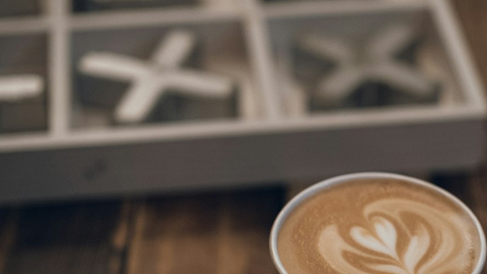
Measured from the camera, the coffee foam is 47 cm away.
